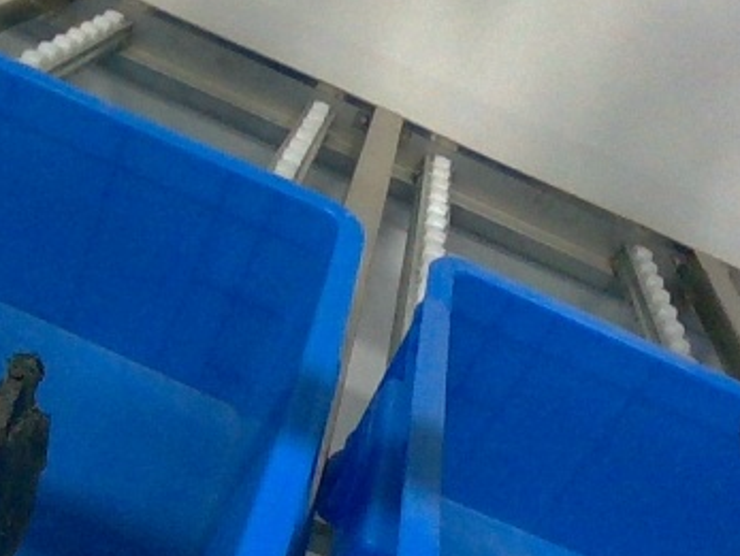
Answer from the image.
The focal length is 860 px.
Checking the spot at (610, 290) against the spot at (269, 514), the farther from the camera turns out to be the spot at (610, 290).
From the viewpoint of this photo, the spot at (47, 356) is 51.9 centimetres away.
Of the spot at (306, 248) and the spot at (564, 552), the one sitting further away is the spot at (564, 552).
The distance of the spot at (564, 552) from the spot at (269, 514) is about 36.1 centimetres.
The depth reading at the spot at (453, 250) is 107.5 centimetres.
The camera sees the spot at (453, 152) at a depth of 113.9 centimetres.
